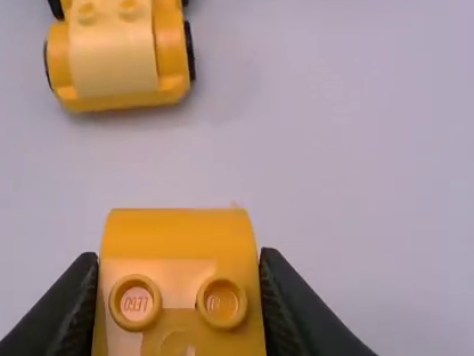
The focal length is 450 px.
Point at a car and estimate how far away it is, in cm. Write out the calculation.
Location: (114, 51)
Edges: (52, 25), (182, 12)
Size in the image = √((182 - 52)² + (25 - 12)²) = 131 px
True size ≈ 5.5 cm
Distance from the camera = focal length · true size / size in the image = 450 · 5.5 / 131 = 18.9 cm
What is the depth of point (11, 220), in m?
0.171
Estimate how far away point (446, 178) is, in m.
0.166
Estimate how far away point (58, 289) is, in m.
0.075
